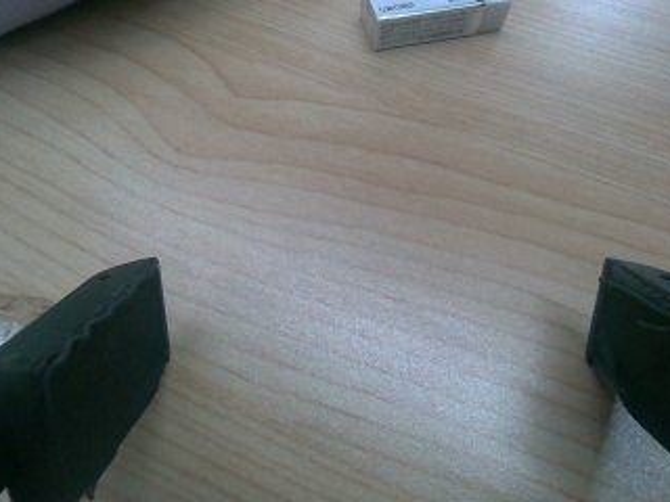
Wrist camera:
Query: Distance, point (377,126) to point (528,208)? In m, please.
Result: ~0.046 m
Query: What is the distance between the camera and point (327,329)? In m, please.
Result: ~0.101 m
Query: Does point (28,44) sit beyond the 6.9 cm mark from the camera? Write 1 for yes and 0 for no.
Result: 1
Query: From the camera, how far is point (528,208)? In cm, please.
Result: ~11.5 cm
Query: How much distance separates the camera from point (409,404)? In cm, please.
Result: ~9.4 cm
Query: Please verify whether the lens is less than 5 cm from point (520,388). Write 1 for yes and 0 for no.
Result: 0
